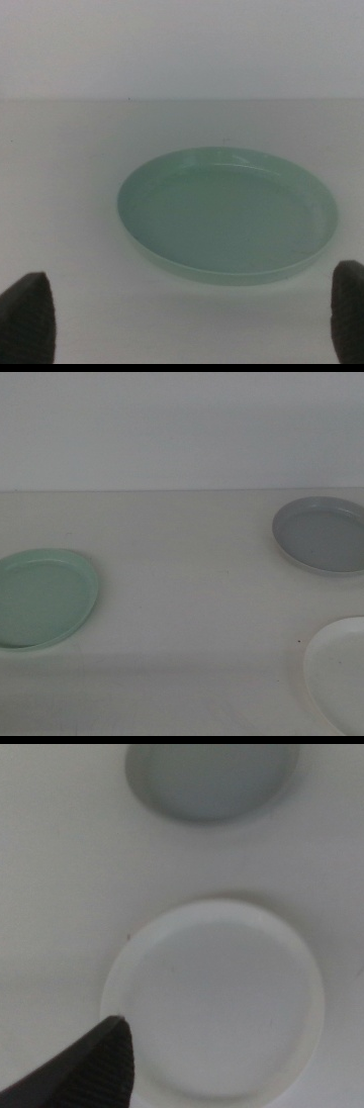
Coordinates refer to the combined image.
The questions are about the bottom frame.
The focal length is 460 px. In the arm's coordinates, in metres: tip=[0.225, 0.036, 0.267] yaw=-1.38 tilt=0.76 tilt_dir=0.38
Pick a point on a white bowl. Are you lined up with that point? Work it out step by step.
White bowl: at (214, 996)
Going straight down, the gripper lands at: (315, 1094)
Error right in the image ≈ -0.082 m
Error up in the image ≈ 0.079 m
Image right, in the arm's axes = (cos(yaw), sin(yaw)) = (cos(-1.38), sin(-1.38)) = (0.190, -0.982)
Image up, in the arm's axes = (-sin(yaw), cos(yaw)) = (0.982, 0.190)
Move = error right × image right + error up × image up = -0.082 × (0.190, -0.982) + 0.079 × (0.982, 0.190) = (0.062, 0.096) m
Goal = tip + move = (0.225, 0.036) + (0.062, 0.096) = (0.287, 0.132) m
Distance to move = √(0.062² + 0.096²) = 0.114 m
Lined up (within 0.02 m)? 0.114 ≥ 0.02, so no
